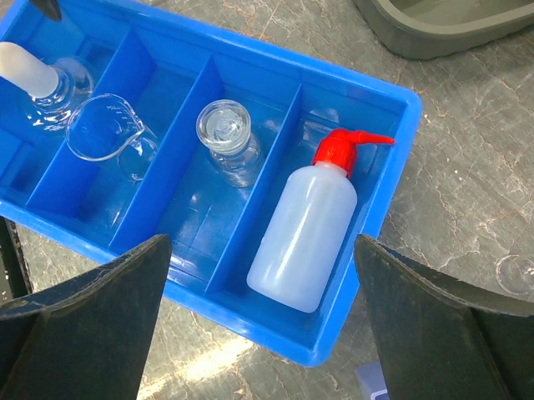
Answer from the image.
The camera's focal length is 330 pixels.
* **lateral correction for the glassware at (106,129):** Left
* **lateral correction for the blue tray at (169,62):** Left
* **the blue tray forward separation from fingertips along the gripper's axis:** 9.2 in
